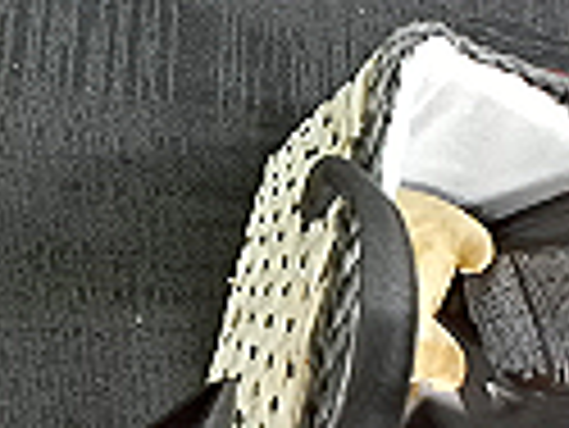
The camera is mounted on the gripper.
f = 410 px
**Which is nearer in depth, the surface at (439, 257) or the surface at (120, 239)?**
The surface at (439, 257)

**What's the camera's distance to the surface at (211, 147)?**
319 mm

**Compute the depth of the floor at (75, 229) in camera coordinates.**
278 mm

